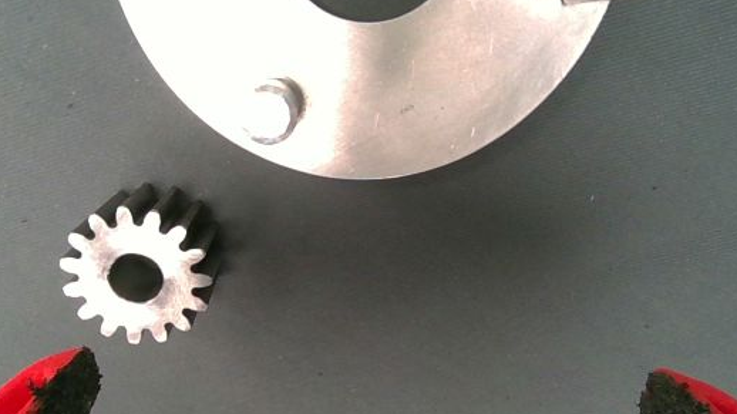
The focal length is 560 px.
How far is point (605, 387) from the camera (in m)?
0.192
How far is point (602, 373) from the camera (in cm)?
19.0
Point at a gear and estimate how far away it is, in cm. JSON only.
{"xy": [138, 282], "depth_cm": 15.1}
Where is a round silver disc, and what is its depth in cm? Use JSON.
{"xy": [404, 94], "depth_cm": 14.9}
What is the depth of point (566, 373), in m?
0.190
